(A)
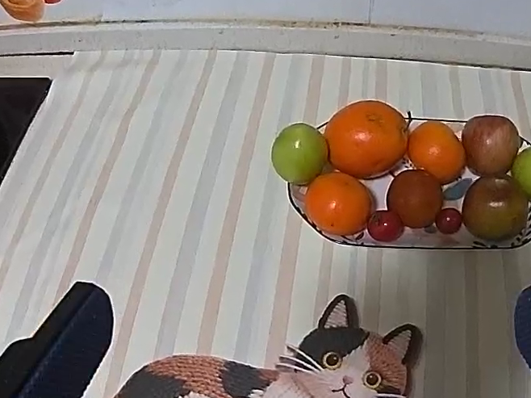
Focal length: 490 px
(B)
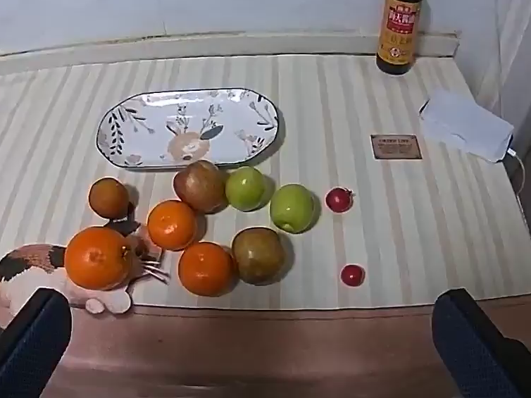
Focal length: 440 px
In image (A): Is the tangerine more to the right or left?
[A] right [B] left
A

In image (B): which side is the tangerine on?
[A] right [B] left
B

